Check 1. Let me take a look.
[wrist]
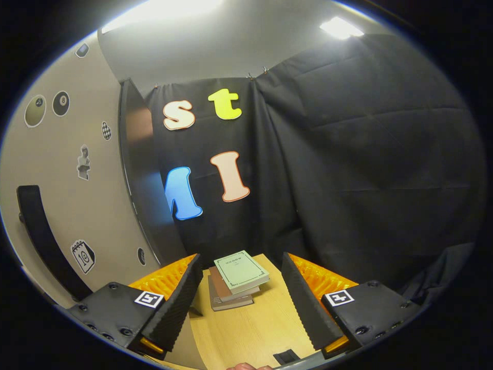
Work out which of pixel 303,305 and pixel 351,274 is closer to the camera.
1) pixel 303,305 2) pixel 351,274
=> 1)
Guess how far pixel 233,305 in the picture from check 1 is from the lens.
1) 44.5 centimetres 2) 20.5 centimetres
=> 1)
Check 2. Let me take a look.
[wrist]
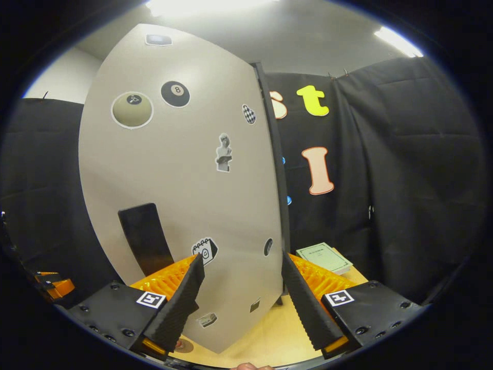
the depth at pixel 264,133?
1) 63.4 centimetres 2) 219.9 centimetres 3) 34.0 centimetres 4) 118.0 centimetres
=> 3)
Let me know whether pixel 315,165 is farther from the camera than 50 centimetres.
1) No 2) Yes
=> 2)
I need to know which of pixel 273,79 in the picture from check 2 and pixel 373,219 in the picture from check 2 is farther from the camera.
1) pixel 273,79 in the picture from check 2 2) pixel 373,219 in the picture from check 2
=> 1)
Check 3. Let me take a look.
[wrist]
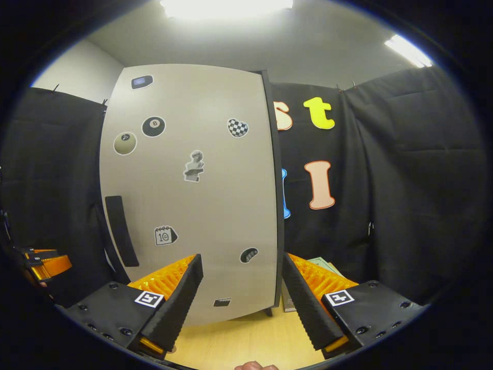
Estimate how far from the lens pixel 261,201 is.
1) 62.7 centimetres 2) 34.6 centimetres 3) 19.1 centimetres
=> 2)
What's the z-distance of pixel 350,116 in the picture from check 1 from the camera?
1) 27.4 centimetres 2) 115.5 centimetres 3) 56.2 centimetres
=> 3)
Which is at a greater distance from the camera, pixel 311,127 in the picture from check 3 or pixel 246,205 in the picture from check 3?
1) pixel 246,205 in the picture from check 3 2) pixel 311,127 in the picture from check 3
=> 2)
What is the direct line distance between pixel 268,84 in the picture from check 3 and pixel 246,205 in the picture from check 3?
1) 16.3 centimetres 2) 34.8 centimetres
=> 2)
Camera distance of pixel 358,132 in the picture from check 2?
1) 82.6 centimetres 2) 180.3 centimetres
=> 1)
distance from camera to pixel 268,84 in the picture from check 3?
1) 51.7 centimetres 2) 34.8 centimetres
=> 2)
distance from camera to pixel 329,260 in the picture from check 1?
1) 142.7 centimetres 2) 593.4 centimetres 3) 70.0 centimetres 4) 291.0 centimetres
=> 3)
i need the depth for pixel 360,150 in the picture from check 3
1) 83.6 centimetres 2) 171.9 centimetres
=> 1)
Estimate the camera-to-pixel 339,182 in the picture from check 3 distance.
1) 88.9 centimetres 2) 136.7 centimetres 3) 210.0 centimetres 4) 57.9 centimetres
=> 1)
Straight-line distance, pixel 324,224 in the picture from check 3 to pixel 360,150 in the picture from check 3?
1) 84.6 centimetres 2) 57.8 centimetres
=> 2)
